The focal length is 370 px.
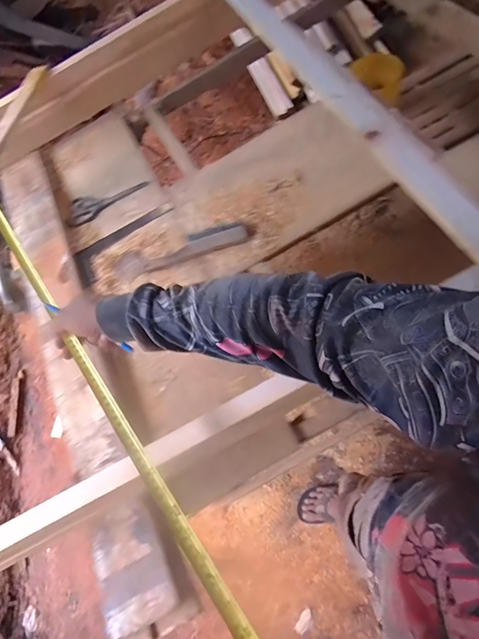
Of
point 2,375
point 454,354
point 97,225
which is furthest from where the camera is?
point 2,375

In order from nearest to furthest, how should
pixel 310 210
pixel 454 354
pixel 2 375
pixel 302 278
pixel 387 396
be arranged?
pixel 454 354, pixel 387 396, pixel 302 278, pixel 310 210, pixel 2 375

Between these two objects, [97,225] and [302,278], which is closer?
[302,278]

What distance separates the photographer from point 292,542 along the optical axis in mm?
1230

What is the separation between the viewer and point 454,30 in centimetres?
94.5

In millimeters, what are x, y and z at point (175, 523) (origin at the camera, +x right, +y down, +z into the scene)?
(-68, 218, 397)

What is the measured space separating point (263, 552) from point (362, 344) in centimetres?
124.5

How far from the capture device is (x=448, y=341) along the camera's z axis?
0.210 meters

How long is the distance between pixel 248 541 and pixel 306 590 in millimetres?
228

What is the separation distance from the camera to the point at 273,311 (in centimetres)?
33.9

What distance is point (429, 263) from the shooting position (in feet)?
4.898

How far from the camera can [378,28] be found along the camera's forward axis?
6.277 ft

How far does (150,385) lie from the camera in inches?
26.88

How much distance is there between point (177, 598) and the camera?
0.542m

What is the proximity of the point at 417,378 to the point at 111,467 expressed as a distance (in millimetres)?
555

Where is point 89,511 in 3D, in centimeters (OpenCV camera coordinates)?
(-24.3, 31.1, 60.1)

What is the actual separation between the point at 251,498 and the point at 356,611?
1.452 feet

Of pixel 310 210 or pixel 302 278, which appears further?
pixel 310 210

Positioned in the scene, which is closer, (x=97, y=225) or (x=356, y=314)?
(x=356, y=314)

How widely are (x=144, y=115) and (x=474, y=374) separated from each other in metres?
1.122

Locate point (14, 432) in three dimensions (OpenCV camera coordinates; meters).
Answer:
(-1.014, 0.510, 1.675)

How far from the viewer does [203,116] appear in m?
2.198

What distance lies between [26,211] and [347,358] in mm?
970
